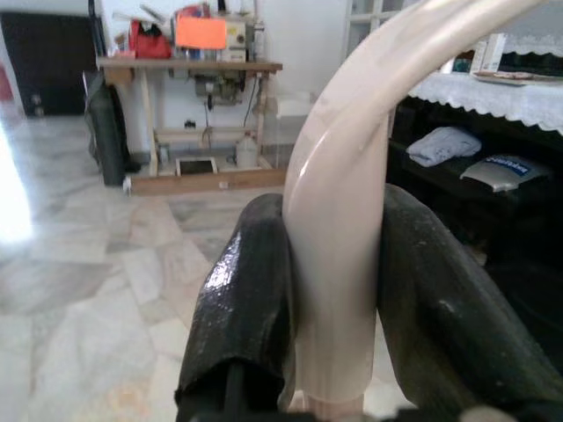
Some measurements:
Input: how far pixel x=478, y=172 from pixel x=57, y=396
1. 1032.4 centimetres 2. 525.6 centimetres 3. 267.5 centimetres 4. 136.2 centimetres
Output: 4
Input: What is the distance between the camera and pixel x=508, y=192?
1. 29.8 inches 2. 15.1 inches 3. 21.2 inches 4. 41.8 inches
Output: 4
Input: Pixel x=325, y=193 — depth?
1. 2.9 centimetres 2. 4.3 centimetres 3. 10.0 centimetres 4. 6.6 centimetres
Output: 4
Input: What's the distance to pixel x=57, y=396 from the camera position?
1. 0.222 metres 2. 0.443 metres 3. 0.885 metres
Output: 3
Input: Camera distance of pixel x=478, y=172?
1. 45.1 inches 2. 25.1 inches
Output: 1
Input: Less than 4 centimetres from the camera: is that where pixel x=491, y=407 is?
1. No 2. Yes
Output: 1
